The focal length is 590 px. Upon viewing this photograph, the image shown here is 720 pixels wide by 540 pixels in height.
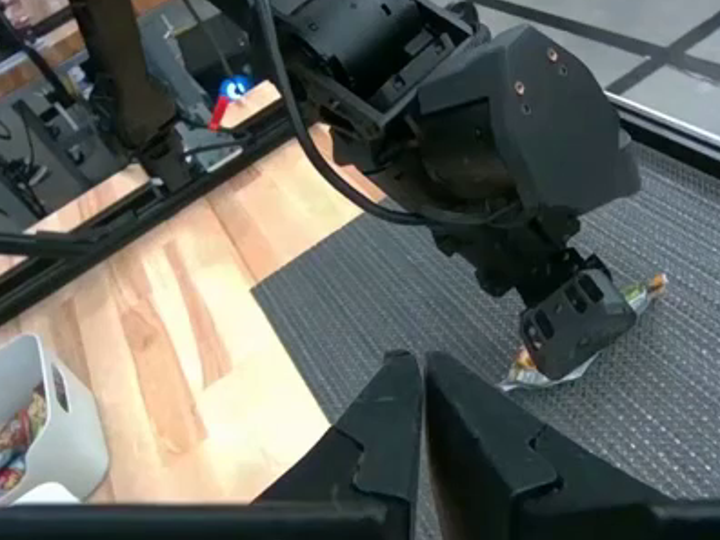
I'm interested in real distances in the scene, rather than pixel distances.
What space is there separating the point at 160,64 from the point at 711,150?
156.5 cm

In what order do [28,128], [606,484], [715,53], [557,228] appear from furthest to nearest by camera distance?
[28,128] > [715,53] > [557,228] > [606,484]

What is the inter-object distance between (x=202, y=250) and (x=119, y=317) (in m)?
0.111

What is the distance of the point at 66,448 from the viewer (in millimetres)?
451

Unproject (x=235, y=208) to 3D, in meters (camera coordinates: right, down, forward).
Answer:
(-0.143, -0.071, 0.684)

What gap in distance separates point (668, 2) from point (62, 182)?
261.1 centimetres

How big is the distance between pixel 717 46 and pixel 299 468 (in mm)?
2320

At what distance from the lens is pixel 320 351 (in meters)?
0.493

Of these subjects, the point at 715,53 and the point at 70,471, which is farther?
the point at 715,53

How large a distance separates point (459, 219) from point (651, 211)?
0.243m

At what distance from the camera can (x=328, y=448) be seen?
2.72 inches

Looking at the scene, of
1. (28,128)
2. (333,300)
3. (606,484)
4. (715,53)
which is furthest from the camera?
(28,128)

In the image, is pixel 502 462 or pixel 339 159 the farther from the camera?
pixel 339 159

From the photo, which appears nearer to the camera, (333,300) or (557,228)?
(557,228)

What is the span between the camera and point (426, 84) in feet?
0.859

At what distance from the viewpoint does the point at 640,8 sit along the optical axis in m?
2.216

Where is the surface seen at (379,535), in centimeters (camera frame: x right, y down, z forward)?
(0.1, 1.5, 3.4)

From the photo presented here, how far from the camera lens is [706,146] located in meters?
0.473

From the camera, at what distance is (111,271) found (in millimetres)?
687

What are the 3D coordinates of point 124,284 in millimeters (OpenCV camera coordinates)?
(-261, 16, 661)

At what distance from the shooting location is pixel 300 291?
549 millimetres

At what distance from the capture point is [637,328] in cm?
40.3

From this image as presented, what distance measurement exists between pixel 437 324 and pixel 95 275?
0.437 metres
